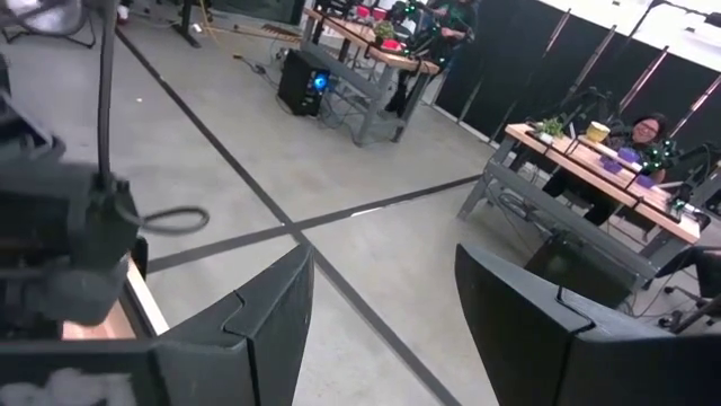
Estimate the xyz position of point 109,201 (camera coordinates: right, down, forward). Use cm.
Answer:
(-18.3, -0.2, 26.6)

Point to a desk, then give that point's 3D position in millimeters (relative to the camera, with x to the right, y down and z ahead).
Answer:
[614,181], at (1497, -132, 2142)

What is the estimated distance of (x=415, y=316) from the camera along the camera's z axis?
202.9 cm

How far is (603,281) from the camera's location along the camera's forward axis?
6.559 ft

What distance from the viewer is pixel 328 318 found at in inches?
70.94

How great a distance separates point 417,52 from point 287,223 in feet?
7.069

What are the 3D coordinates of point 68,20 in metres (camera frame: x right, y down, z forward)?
(-2.771, -1.731, 3.454)

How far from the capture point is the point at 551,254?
2.144 m

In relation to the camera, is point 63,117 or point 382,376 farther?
point 63,117

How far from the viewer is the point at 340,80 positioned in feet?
13.658

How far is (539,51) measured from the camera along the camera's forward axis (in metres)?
4.251

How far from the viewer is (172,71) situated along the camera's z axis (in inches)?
144.34

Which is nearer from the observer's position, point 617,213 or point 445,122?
point 617,213

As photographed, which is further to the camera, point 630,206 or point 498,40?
point 498,40

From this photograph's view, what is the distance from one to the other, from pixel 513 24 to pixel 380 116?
6.887 feet

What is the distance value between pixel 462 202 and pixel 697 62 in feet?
8.549

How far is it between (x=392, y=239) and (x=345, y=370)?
1.118 m

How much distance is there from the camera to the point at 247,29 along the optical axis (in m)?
5.582
